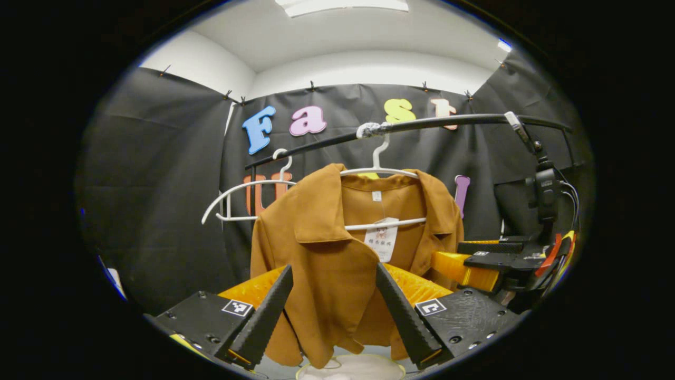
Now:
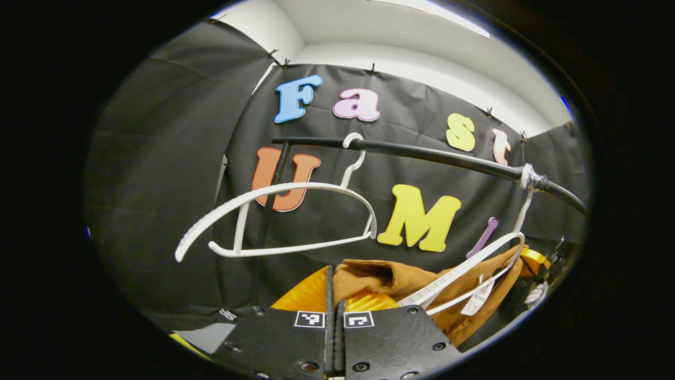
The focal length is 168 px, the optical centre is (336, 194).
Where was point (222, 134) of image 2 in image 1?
[212, 172]
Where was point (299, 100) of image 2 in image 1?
[262, 131]
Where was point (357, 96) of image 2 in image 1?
[305, 114]
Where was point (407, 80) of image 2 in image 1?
[342, 86]
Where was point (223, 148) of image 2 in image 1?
[216, 184]
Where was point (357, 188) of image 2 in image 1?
hidden
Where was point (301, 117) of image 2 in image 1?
[268, 145]
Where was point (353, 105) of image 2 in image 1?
[304, 122]
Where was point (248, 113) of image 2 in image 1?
[227, 152]
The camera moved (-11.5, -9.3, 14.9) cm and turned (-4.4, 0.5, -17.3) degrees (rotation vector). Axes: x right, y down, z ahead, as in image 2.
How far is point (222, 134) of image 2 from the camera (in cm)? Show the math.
In image 1: (212, 172)
Lens distortion: too large to triangulate
Depth by eye ≈ 58.7 cm
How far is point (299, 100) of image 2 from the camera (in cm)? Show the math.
In image 1: (262, 131)
Lens distortion: too large to triangulate
Depth by eye ≈ 68.9 cm
